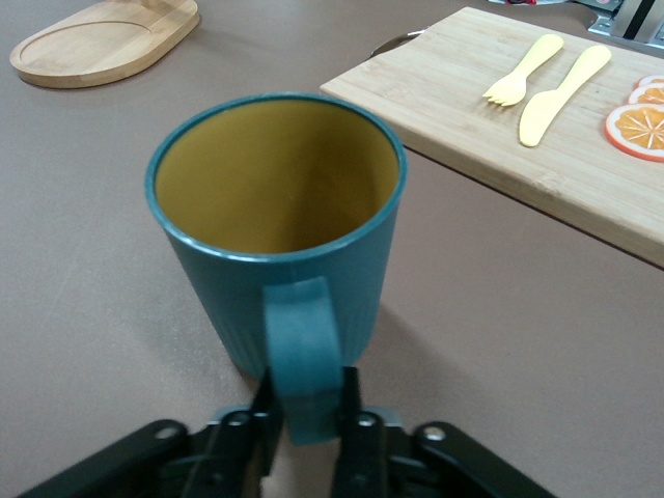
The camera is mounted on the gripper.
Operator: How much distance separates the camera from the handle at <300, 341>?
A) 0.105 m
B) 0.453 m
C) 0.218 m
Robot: A
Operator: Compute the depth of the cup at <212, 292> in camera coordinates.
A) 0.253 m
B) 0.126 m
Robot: B
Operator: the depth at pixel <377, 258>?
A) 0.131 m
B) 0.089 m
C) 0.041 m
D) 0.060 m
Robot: A
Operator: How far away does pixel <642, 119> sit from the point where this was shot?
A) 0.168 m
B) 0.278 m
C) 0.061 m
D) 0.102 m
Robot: B
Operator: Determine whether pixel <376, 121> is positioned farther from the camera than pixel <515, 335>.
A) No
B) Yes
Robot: A
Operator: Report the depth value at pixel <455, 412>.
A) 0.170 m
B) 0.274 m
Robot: A
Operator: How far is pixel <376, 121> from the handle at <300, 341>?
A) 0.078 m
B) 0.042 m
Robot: A
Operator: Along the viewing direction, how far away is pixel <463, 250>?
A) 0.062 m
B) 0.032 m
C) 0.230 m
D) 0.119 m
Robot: C
